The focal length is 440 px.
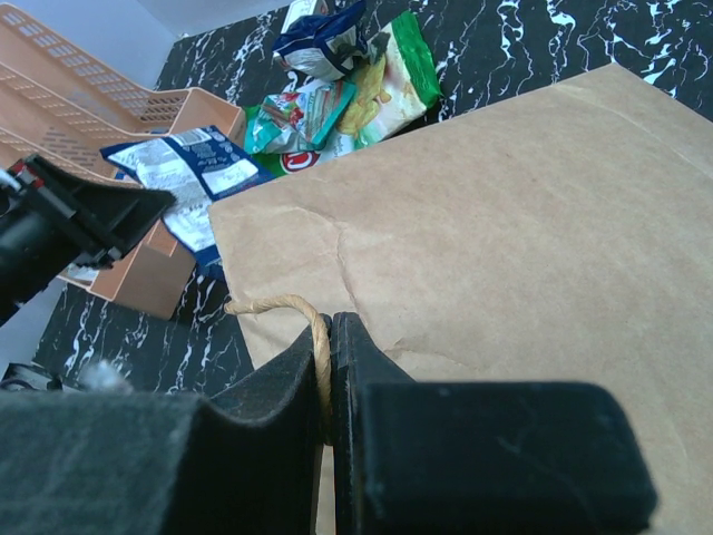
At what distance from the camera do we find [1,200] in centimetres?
32.9

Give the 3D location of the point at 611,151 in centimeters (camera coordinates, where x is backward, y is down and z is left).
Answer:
(-25.1, -7.0, -14.7)

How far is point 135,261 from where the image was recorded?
548 millimetres

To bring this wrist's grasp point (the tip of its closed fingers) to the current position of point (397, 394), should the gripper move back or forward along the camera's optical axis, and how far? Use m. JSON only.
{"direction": "back", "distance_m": 0.115}

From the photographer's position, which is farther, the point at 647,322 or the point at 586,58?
the point at 586,58

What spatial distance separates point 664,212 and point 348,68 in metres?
0.459

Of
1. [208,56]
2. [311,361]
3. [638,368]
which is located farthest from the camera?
[208,56]

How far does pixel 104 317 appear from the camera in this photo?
2.257 ft

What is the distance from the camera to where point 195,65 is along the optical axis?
0.856m

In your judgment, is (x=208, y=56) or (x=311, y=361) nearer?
(x=311, y=361)

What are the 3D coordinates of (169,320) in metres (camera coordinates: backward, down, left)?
(-0.608, 0.068, 0.261)

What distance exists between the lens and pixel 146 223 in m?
0.392

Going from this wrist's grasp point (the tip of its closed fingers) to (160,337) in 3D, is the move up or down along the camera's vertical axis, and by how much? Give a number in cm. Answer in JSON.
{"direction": "down", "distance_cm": 7.4}

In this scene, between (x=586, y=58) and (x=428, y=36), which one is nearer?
(x=586, y=58)

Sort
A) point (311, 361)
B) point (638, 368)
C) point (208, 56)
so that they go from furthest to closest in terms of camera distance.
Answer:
point (208, 56) > point (638, 368) > point (311, 361)

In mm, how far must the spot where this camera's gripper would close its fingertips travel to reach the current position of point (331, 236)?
71

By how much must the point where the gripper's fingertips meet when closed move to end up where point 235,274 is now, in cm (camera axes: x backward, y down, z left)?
(-5.1, -1.5, 4.7)

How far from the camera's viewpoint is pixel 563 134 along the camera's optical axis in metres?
0.263

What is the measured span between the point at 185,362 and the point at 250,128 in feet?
1.097

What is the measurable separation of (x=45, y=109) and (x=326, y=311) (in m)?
0.749

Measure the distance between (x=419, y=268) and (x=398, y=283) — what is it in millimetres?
13

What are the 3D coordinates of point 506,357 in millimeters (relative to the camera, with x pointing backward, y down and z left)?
(-182, 36, -62)

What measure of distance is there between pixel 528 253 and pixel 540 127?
0.107 metres

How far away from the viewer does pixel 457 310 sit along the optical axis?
0.191 m

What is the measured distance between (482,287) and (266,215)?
0.369ft

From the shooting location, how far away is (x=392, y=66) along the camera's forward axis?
1.726ft

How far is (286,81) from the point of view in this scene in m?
0.685
